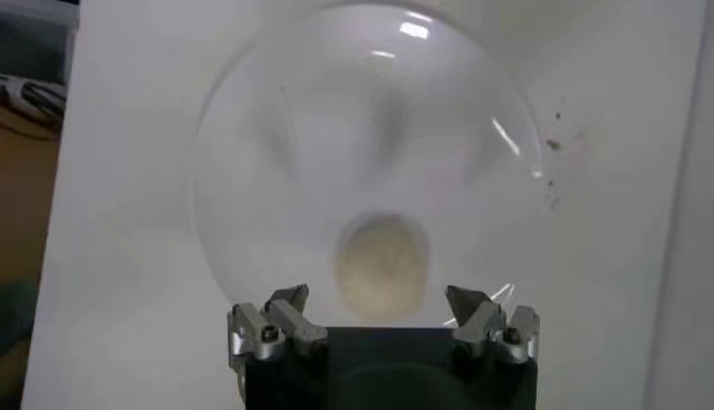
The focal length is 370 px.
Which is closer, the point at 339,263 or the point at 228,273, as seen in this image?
the point at 228,273

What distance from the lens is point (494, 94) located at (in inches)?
13.19

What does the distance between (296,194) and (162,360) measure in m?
0.189

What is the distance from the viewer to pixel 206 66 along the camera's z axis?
1.054 feet

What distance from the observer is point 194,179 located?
1.000 feet

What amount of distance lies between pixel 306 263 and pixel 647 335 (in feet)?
1.231

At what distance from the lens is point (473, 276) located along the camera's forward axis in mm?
356

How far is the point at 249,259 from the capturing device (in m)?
0.319

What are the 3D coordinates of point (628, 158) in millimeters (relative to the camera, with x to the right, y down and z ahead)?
(281, -53, 385)

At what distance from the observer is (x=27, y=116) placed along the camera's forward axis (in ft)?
2.689

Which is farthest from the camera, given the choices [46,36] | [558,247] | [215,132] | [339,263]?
[46,36]

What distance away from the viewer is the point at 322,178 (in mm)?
334

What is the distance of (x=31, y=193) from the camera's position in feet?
2.977

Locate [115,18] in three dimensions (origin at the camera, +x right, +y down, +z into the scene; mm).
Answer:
(-207, -161, 309)

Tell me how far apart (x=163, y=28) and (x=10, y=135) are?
0.861 metres

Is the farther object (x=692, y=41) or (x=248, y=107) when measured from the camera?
(x=692, y=41)

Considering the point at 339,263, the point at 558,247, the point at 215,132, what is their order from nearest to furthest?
the point at 215,132 → the point at 339,263 → the point at 558,247

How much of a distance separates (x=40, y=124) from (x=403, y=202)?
95.6cm

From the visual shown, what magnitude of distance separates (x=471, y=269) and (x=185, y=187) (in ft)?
0.894

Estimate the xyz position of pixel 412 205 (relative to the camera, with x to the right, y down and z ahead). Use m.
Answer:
(0.048, -0.004, 0.350)

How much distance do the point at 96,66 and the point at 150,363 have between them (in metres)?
0.260

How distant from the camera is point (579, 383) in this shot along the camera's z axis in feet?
1.270

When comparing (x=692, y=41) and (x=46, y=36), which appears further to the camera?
(x=46, y=36)
